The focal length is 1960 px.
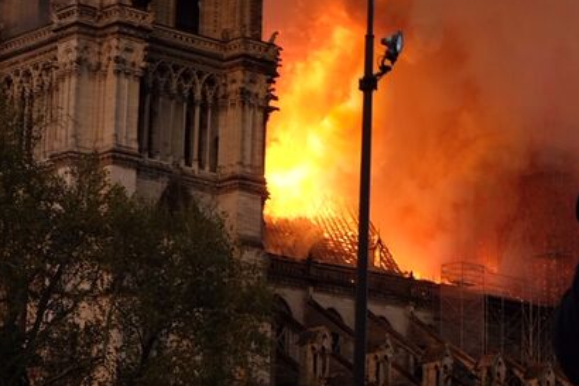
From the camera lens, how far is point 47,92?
69564mm

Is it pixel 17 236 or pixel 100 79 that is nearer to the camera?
pixel 17 236

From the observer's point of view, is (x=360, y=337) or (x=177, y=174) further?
(x=177, y=174)

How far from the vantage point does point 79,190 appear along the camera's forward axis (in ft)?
145

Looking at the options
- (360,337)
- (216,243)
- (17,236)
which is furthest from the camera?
(216,243)

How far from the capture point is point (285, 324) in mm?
77349

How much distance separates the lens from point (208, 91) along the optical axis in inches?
2817

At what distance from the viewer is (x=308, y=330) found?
75.8 meters

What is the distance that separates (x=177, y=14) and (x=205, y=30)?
1.34 metres

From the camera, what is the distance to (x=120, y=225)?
44379mm

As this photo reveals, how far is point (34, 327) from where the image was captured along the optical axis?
40433 mm

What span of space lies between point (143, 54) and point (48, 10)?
22.7 feet

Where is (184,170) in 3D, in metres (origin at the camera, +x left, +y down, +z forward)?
(3.74, -0.80, 69.81)

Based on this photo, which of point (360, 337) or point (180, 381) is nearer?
point (360, 337)

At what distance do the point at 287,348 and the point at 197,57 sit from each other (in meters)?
13.4

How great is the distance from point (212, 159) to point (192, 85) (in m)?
2.76

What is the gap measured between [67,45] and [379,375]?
18171 mm

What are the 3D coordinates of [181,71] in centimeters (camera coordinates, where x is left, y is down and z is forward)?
(390, -439, 7088)

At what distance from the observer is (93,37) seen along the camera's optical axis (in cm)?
6878

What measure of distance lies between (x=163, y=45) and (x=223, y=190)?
5612mm

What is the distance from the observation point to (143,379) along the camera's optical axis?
4364 cm

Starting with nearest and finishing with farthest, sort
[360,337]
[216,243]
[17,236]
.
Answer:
[360,337], [17,236], [216,243]

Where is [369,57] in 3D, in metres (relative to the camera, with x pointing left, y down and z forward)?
(-1.06, -1.80, 25.95)
